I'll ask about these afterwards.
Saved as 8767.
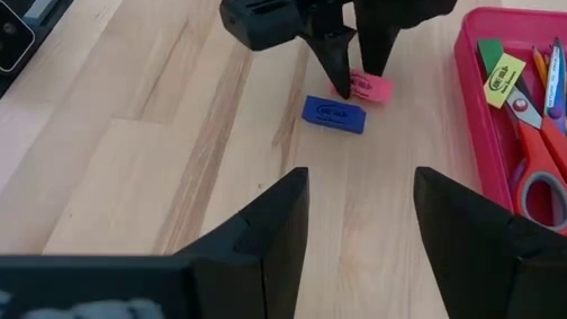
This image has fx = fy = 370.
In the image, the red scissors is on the right.
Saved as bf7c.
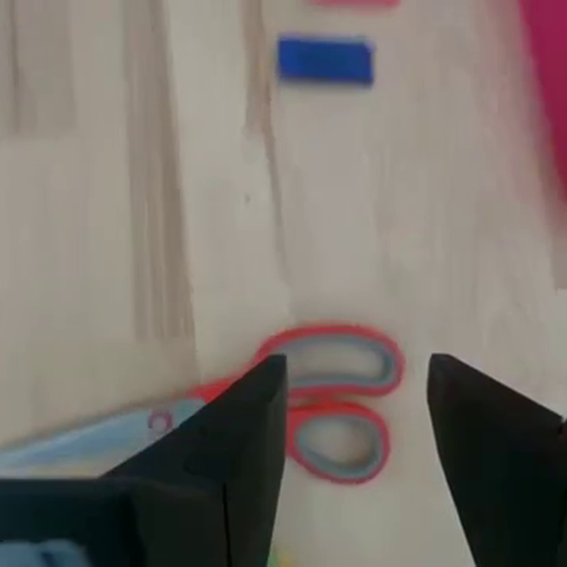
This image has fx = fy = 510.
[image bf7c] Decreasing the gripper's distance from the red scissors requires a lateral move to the left.
